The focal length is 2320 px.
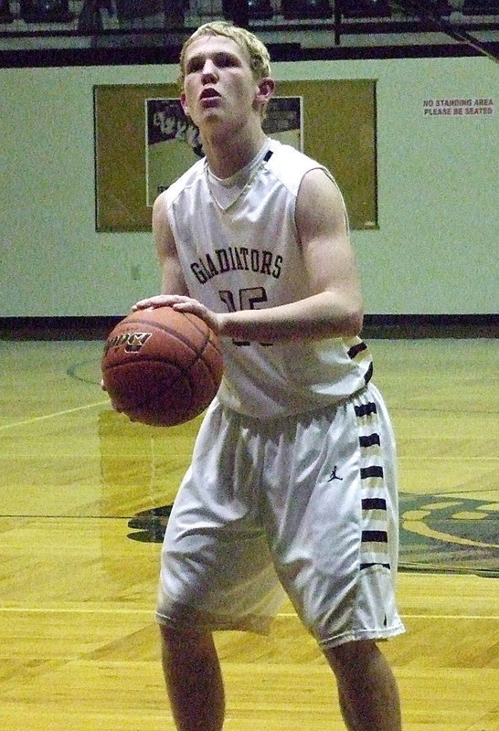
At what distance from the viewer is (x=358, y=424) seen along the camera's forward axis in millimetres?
4733

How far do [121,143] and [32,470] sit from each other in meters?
14.5

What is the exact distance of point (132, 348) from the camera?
4497mm

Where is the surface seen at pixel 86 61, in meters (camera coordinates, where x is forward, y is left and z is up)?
(26.14, 1.84, 3.43)

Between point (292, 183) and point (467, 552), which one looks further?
point (467, 552)

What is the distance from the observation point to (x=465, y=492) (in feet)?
35.7

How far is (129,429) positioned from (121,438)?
2.23 ft

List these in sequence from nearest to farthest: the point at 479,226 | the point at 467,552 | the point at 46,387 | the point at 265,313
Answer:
the point at 265,313, the point at 467,552, the point at 46,387, the point at 479,226

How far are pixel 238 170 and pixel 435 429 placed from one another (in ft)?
31.8

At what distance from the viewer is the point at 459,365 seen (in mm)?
20115

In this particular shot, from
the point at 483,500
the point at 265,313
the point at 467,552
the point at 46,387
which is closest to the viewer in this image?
the point at 265,313

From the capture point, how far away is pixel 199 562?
471 centimetres

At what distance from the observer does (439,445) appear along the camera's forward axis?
1327 cm

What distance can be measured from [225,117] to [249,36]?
0.24m

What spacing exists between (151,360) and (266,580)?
65cm

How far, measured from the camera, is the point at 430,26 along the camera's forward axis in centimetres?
2521

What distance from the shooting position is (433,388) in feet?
57.8

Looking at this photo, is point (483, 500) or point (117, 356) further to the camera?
point (483, 500)

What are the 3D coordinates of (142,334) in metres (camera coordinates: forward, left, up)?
(4.51, 0.21, 0.06)

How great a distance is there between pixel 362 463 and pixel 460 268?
2065 cm

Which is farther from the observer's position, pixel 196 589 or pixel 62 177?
pixel 62 177

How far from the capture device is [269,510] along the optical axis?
4.70 m

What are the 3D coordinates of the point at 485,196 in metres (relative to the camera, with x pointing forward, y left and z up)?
(25.07, -2.56, 1.82)
